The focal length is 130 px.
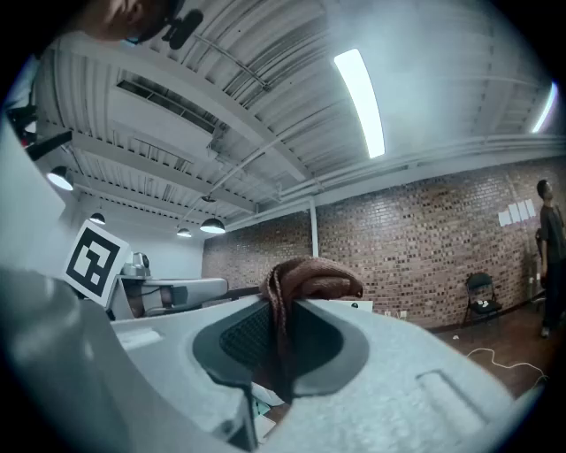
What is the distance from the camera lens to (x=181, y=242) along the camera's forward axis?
4612 millimetres

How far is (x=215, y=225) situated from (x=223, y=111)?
6.162ft

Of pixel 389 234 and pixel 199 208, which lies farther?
pixel 199 208

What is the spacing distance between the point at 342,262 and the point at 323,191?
1.415 m

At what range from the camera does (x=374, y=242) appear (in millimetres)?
1859

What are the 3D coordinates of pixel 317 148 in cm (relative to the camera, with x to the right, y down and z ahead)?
(50.2, -125.8, 191.3)

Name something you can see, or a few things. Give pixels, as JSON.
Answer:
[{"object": "cloth", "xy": [307, 278]}]

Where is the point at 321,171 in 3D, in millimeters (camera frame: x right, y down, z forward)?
(694, -1083, 2419)

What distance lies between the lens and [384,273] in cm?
166.6

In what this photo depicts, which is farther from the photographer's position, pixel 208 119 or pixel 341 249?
pixel 341 249

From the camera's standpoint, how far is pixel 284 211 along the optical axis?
10.154 feet

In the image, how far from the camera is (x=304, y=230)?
268.3 centimetres

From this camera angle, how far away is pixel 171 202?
3327 millimetres

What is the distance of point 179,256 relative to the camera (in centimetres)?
445.9

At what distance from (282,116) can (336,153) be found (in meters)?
1.090

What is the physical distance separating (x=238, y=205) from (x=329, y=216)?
86.19 inches

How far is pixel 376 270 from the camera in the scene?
1753 mm

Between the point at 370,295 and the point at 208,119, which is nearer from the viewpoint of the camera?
the point at 208,119
